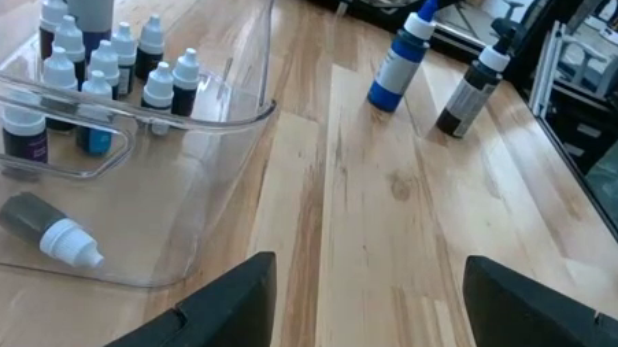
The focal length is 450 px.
**Question:** how about the white-capped bottle at (124, 43), up or down from the gripper axis in the gripper cam?
[1] down
[2] up
**Answer:** 2

**Question:** How far are the pincers' tips from the white cap at (69, 244)?
[1] 6.1 inches
[2] 9.1 inches
**Answer:** 1

**Question:** Tell me the distance from the viewpoint to the white-capped bottle at (124, 43).
[1] 11.4 inches
[2] 5.7 inches
**Answer:** 1

**Question:** My fingers vs the white-capped bottle at (124, 43): how far apart, left to right?
[1] right: 6.0 inches
[2] left: 6.0 inches
**Answer:** 2

